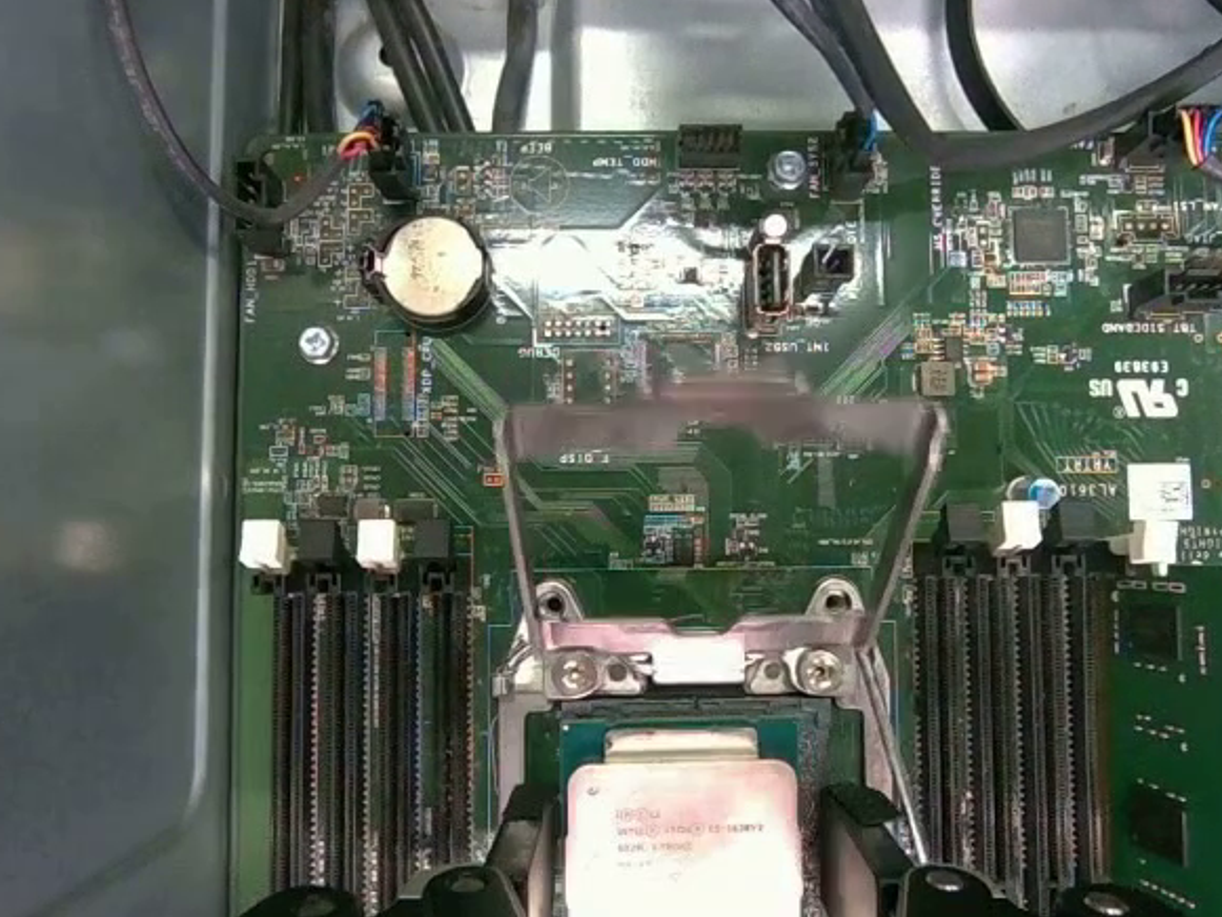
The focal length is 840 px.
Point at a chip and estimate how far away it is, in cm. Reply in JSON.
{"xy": [1037, 226], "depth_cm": 16.9}
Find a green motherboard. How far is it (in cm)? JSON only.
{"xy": [1103, 314], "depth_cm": 16.9}
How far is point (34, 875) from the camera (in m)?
0.11
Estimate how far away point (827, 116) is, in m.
0.18
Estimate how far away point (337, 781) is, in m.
0.16
